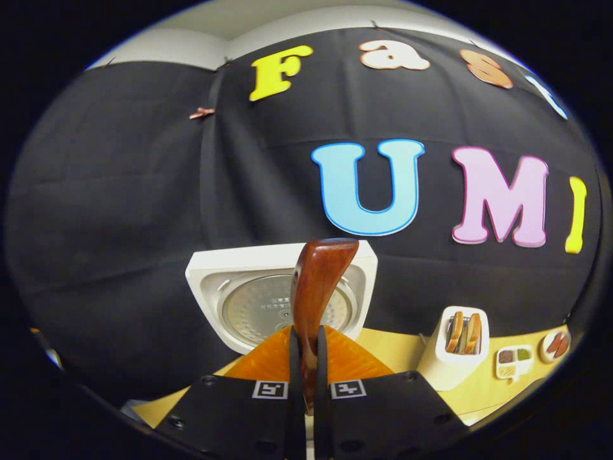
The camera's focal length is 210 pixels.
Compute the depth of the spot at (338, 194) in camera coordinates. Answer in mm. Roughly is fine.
roughly 604 mm
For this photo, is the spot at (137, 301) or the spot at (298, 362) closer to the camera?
the spot at (298, 362)
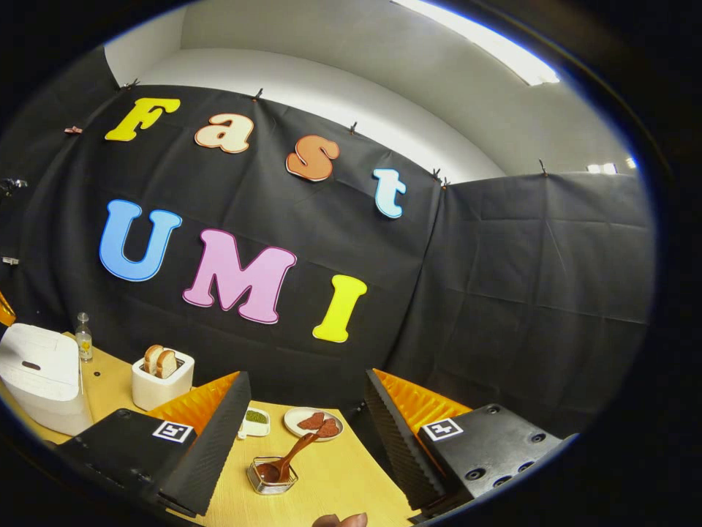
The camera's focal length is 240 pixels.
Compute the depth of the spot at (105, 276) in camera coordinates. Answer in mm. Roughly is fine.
roughly 495 mm
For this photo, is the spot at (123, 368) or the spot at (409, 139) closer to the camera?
the spot at (123, 368)
